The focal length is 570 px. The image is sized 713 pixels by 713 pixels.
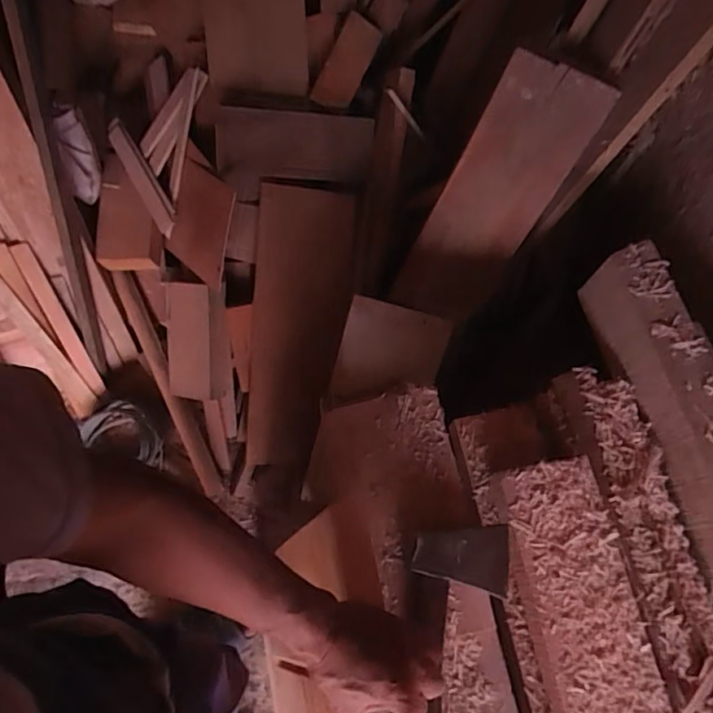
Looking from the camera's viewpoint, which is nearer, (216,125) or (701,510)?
(701,510)

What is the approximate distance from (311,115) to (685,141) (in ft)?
2.109

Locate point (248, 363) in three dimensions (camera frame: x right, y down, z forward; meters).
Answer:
(-0.238, 0.018, 1.240)

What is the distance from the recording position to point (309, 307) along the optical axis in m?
1.194

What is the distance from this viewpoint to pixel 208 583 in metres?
0.425

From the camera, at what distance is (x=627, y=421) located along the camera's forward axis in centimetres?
78.0

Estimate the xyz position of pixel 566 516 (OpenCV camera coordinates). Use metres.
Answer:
(0.251, 0.194, 0.693)

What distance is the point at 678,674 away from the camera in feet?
2.099

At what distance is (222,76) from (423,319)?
2.068ft

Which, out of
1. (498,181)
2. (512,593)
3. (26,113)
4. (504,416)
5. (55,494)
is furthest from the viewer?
(26,113)

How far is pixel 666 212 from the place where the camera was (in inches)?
42.52

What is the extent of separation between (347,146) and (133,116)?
20.78 inches

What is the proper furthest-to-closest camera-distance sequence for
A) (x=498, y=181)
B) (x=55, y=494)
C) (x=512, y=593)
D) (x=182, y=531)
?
(x=498, y=181) → (x=512, y=593) → (x=182, y=531) → (x=55, y=494)

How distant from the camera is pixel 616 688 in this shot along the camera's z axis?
2.036 ft

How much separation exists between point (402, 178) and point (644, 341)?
54.5 cm

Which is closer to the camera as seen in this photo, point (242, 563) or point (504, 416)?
point (242, 563)

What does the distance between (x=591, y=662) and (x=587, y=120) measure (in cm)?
69.3

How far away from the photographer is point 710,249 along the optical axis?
99.1 centimetres

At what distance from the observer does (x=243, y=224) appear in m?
1.206

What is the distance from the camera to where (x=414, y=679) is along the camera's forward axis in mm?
477

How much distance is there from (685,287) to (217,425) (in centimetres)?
95.9

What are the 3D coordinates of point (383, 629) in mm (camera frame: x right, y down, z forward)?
(24, 246, 500)
